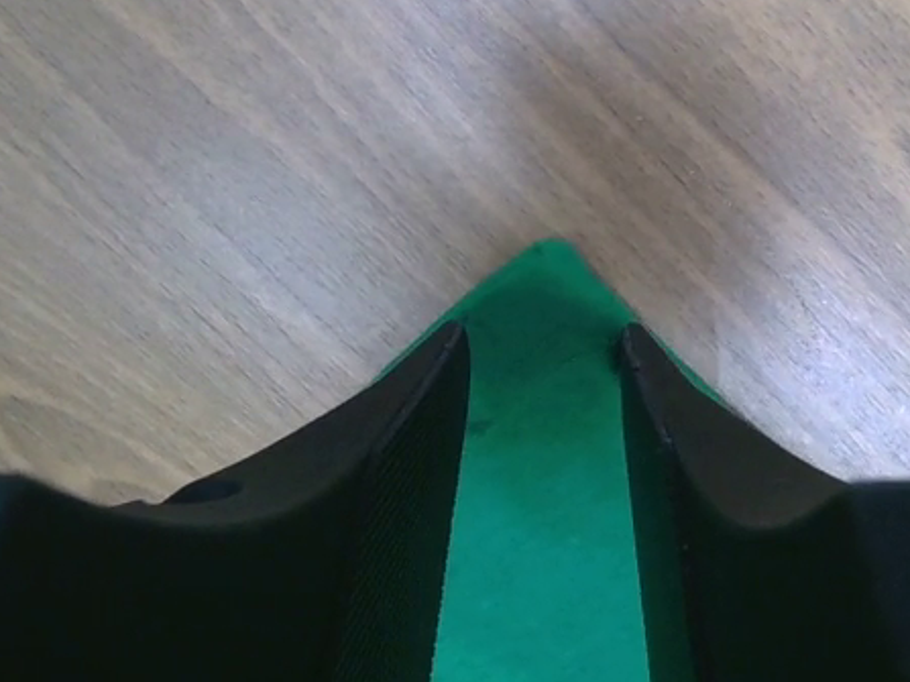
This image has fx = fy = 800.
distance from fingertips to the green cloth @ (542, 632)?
0.068 m in a straight line.
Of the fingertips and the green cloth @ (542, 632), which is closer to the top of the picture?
The fingertips are closer to the top edge than the green cloth @ (542, 632).
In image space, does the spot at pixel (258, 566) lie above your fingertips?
No.
